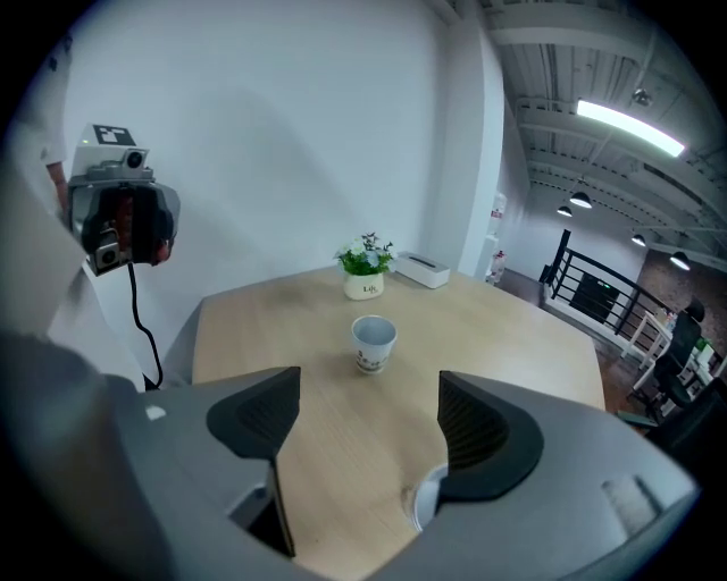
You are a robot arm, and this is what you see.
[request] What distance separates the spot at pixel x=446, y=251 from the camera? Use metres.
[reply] About 1.11 m.
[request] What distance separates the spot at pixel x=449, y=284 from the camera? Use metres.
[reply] About 0.64 m.
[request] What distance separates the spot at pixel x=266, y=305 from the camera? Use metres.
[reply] About 0.45 m.
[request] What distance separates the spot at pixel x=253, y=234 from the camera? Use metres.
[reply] About 0.50 m.
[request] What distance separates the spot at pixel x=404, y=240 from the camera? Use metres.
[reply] About 1.00 m.
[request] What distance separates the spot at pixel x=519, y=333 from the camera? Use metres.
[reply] About 0.39 m.
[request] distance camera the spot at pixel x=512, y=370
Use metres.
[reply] About 0.29 m.
